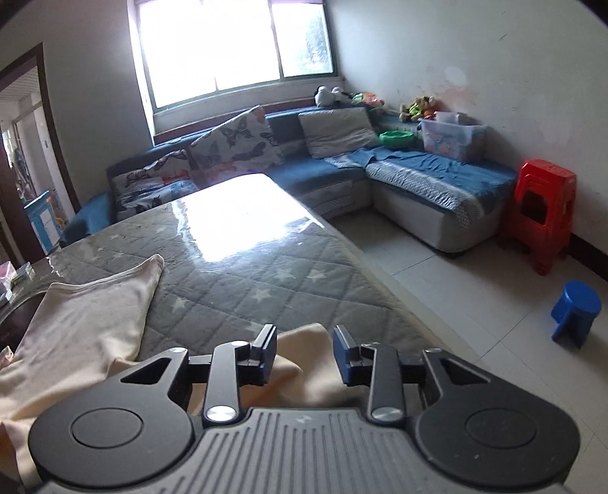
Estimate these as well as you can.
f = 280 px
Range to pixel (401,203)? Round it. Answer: About 1.5 m.
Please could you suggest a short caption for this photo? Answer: Gripper facing a table in a living room
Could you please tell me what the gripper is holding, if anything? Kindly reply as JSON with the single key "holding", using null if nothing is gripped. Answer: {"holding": null}
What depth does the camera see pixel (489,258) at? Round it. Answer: About 1.3 m.
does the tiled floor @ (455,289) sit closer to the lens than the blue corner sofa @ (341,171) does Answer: Yep.
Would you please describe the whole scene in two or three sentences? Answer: The photo shows a living room with a blue corner sofa beneath a bright window, with cushions, soft toys and a plastic bin on it. In front is a table with a grey, star-patterned quilted cover and a beige cloth on top, and the dark gripper is in the foreground. A red stool and a small blue stool stand on the tiled floor to the right.
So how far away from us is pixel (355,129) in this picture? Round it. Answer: About 2.1 m.
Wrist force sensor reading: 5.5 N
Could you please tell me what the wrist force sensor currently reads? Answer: 5.5 N
